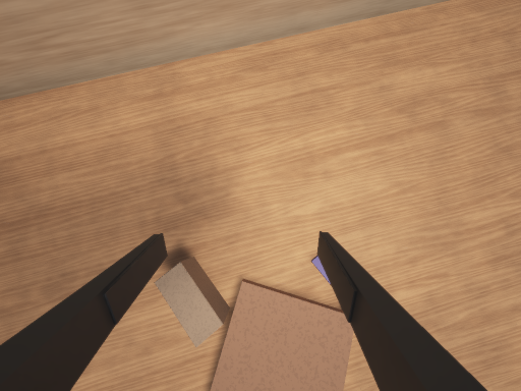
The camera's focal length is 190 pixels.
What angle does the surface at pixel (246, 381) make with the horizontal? 0 deg
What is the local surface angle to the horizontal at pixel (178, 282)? 0 deg
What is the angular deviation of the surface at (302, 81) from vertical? 90 deg
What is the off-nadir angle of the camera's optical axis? 11 deg
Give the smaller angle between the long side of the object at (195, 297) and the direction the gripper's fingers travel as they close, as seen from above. 52 deg
